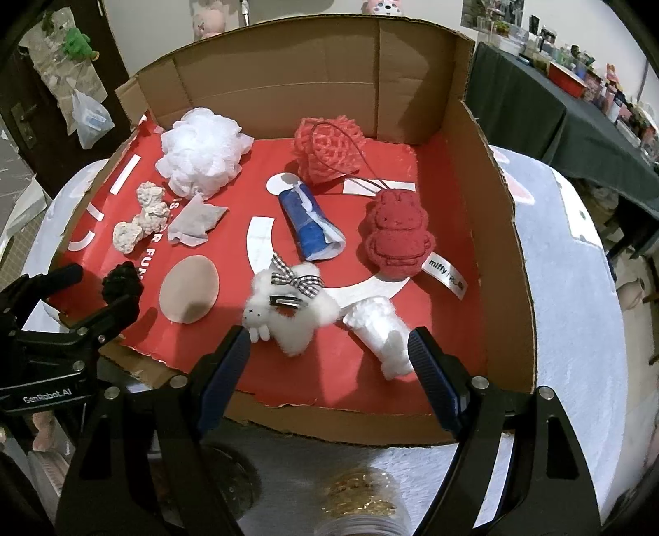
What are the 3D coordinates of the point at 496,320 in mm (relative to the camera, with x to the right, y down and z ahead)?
(87, 30, 107)

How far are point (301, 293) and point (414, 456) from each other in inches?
5.03

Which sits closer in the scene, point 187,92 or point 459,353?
point 459,353

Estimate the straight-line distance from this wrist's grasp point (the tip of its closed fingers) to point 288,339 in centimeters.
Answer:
3.0

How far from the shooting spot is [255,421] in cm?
10.0

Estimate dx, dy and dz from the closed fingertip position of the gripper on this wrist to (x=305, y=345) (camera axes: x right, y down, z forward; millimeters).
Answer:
(-14, 13, 17)

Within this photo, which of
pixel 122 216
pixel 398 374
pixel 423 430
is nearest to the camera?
pixel 423 430

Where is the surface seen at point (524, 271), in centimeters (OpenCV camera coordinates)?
(8.9, 0.4, 9.0)

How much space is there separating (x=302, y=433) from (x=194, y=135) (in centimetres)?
23.5

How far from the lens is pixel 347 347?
0.151m

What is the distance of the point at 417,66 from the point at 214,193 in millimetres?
224

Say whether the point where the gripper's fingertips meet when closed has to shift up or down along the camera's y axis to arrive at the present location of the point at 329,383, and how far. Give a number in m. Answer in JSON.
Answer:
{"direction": "down", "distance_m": 0.035}

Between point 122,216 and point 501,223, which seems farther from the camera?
point 122,216

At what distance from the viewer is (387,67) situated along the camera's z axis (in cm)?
17.3

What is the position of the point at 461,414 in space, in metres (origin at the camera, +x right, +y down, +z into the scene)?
(0.041, 0.047, 0.060)

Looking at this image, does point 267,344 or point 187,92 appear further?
point 187,92

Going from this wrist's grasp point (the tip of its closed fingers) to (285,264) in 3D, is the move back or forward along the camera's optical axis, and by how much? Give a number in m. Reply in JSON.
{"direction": "forward", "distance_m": 0.047}

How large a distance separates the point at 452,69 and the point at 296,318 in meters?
0.242

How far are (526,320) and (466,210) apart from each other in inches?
3.99

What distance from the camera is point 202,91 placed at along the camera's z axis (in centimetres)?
20.9

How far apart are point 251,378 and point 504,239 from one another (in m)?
0.165

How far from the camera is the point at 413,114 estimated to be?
0.210 metres

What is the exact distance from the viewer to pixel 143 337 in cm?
15.1

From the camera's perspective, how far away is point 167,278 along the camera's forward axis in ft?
0.582

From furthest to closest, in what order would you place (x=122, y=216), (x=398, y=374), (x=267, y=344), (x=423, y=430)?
(x=122, y=216) → (x=267, y=344) → (x=398, y=374) → (x=423, y=430)

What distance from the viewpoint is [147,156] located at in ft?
0.769

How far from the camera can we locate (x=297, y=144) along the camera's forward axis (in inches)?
7.00
